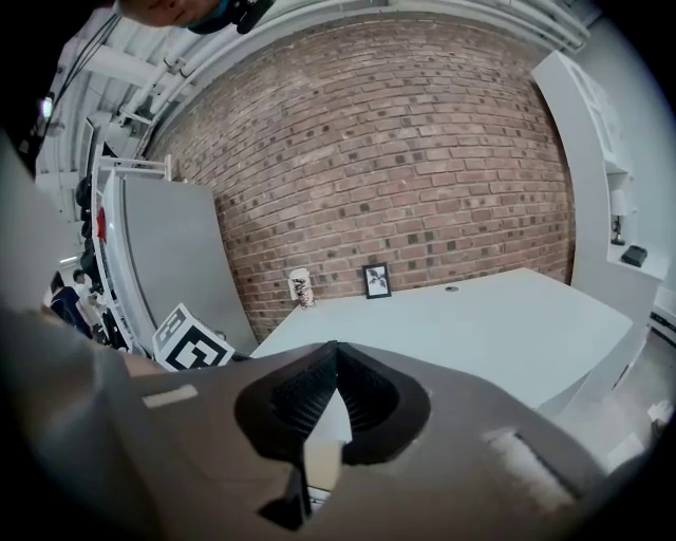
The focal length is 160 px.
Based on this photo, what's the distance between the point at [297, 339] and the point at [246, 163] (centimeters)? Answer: 90.1 centimeters
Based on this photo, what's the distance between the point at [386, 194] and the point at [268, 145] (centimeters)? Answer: 63.4 centimeters
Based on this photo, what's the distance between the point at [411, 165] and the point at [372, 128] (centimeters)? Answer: 23.6 centimeters
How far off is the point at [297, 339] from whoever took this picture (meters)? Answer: 0.510 meters, roughly.
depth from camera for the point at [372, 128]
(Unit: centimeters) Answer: Depth: 55.8 centimeters.
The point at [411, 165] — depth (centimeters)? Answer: Maybe 57.3 centimeters.
